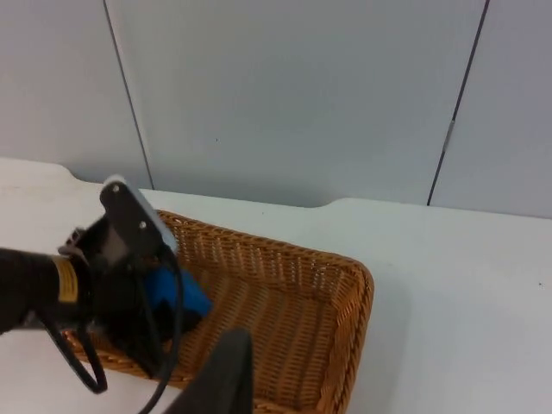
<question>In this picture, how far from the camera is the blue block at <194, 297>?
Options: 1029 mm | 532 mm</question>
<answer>532 mm</answer>
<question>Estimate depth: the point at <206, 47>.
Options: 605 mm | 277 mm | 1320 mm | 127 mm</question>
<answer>605 mm</answer>
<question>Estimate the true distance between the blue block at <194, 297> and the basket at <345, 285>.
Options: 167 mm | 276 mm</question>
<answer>167 mm</answer>
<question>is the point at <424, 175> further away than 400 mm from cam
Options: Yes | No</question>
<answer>Yes</answer>
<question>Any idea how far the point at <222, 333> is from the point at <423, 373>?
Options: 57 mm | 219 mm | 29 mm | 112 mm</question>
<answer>219 mm</answer>
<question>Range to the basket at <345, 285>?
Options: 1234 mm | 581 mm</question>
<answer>581 mm</answer>
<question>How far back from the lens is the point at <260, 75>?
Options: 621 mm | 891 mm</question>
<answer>621 mm</answer>
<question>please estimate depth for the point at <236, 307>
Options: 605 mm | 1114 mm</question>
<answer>605 mm</answer>
